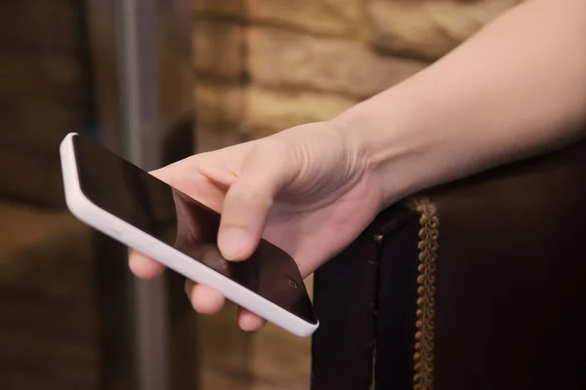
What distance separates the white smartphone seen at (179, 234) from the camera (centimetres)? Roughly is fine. The depth is 43 centimetres.
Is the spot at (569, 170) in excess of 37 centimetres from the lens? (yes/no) yes
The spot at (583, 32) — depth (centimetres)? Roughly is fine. Close to 54 centimetres.
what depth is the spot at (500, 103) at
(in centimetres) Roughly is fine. It's about 53 centimetres away.
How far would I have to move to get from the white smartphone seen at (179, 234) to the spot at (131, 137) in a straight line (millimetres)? Estimated: 224 millimetres.
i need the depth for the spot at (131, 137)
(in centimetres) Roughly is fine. 64 centimetres, roughly.
